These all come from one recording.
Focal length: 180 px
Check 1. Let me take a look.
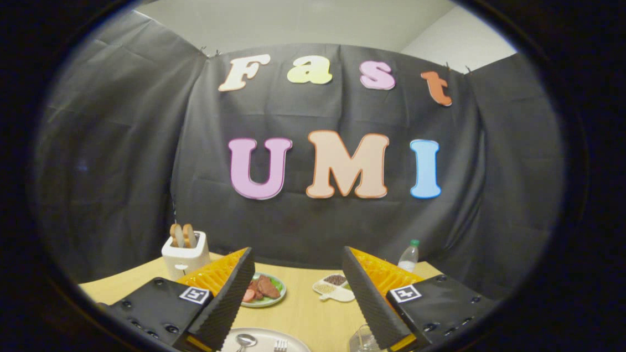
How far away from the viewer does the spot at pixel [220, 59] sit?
Looks like 0.915 meters.
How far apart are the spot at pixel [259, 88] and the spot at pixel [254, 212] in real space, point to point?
Best guess: 0.745 meters.
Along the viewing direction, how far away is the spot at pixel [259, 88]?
Estimated at 0.856 meters.
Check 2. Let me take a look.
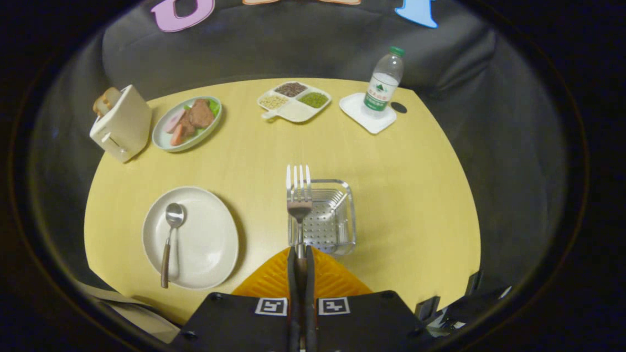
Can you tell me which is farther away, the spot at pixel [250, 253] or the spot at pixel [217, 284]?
The farther one is the spot at pixel [250, 253].
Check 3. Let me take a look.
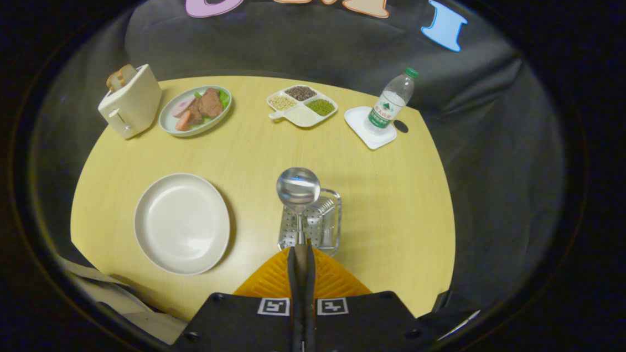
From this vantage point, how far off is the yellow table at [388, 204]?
Somewhere near 0.385 meters.
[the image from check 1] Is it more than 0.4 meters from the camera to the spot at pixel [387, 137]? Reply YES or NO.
YES.
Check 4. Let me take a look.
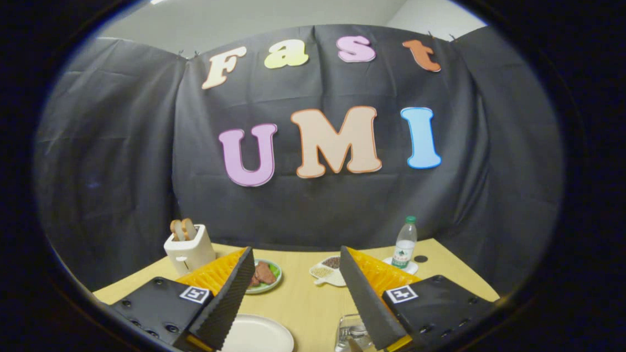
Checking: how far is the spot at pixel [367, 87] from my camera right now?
Maybe 0.726 meters.
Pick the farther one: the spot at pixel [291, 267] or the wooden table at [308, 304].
Probably the spot at pixel [291, 267].
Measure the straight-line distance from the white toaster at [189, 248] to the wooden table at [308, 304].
My estimate is 0.389 meters.
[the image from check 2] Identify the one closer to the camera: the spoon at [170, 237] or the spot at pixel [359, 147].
I'd say the spoon at [170, 237].
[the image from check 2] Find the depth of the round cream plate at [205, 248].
The round cream plate at [205, 248] sits about 0.255 meters away.
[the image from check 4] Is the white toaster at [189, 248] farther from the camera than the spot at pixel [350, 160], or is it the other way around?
I'd go with the spot at pixel [350, 160].
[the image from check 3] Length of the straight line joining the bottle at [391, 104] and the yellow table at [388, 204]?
That's roughly 0.261 meters.
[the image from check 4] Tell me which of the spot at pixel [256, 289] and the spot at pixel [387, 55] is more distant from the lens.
The spot at pixel [387, 55], it's more distant.
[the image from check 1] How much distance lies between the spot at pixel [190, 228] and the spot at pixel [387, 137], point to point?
Just about 0.904 meters.
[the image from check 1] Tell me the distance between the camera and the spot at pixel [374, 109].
I'd say 0.807 meters.
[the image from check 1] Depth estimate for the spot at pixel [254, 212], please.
0.773 meters or so.
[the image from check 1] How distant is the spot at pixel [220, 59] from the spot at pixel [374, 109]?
Best guess: 1.132 meters.
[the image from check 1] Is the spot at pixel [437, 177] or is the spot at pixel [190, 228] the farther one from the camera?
Farther: the spot at pixel [437, 177]
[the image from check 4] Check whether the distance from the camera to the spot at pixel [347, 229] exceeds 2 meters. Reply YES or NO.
NO.
